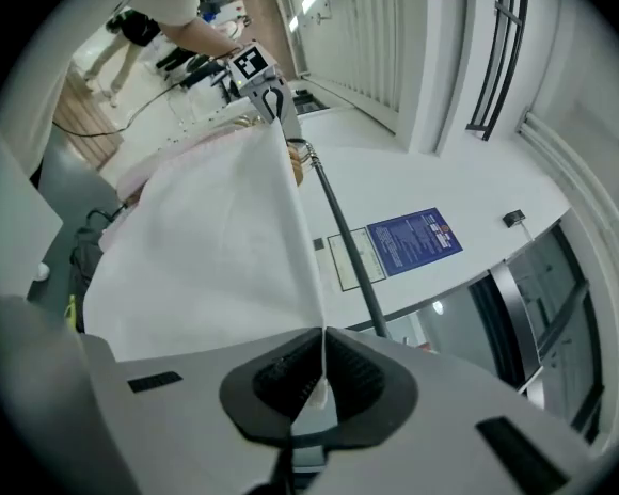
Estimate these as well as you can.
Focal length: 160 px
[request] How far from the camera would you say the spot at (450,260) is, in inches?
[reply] 24.8
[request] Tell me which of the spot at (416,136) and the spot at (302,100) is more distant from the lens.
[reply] spot at (302,100)
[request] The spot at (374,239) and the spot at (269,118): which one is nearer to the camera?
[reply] spot at (269,118)
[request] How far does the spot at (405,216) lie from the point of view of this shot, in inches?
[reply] 31.5
